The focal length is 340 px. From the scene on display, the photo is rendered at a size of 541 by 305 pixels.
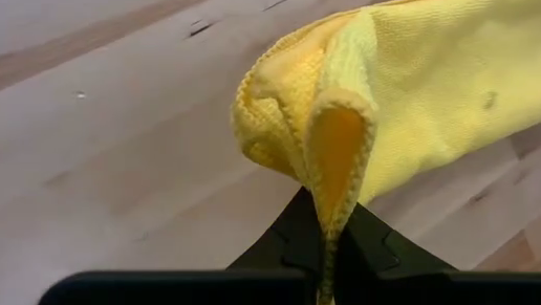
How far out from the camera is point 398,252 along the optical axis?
0.208 ft

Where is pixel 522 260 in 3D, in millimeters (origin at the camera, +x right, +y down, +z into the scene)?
(176, 76, 225)

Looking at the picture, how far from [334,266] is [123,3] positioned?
150 mm

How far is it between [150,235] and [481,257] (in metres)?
0.206

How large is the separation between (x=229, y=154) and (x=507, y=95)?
0.526ft

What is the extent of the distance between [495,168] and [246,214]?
0.547ft

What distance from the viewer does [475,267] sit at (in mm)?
216

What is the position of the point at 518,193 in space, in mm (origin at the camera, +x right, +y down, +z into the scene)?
(170, 28, 221)

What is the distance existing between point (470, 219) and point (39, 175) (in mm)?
242

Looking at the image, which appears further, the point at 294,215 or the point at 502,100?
the point at 502,100

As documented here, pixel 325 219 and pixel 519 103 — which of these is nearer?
pixel 325 219

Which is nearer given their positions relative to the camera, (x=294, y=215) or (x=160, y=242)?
(x=294, y=215)

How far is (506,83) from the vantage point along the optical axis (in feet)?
0.598

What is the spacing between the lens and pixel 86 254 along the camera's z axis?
0.539 ft

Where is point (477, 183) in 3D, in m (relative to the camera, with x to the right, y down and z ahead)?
(0.135, 0.021, 0.212)

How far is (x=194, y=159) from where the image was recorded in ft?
0.565

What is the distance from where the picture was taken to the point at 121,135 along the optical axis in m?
0.164

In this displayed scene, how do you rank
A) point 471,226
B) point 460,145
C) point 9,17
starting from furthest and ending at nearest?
point 471,226
point 460,145
point 9,17

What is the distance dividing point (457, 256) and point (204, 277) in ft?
0.738

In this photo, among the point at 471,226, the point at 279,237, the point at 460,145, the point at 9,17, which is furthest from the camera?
the point at 471,226

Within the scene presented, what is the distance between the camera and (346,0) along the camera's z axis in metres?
0.184

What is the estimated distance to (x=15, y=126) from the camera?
0.155 metres

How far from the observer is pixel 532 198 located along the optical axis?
22.3 cm
